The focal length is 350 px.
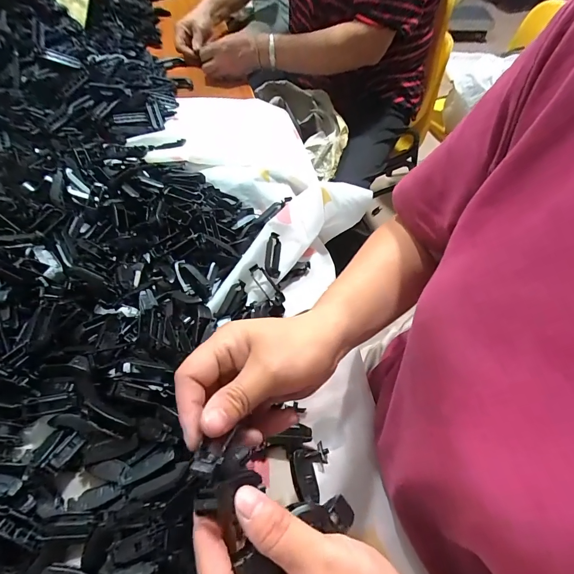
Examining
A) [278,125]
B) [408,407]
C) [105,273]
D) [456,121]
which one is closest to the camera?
[408,407]

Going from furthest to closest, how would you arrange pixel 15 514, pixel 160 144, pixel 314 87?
pixel 314 87, pixel 160 144, pixel 15 514

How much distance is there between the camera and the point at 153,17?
94.0 centimetres

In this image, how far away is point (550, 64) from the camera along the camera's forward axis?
190 mm

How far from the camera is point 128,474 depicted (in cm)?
29.5

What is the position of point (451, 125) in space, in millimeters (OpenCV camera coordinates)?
(504, -497, 1062)

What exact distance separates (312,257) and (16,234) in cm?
36.3

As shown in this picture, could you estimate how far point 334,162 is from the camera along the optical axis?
0.713 metres

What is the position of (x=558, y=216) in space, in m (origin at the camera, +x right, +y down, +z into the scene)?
(0.138, -0.036, 0.176)

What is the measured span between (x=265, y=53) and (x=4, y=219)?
58.3cm

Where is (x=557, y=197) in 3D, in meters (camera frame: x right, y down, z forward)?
(0.140, -0.046, 0.179)

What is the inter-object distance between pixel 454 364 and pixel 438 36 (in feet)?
3.057

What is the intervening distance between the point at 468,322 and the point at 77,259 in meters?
0.423

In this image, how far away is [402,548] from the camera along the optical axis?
0.279m

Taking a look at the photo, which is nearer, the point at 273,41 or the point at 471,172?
the point at 471,172

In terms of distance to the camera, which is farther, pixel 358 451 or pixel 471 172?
pixel 358 451

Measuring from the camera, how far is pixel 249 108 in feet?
2.187

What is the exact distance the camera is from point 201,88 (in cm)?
73.8

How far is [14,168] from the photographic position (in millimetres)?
452

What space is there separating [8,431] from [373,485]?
13.09 inches

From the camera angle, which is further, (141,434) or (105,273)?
(105,273)

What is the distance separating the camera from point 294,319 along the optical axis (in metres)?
0.242

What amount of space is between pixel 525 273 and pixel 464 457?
0.342ft
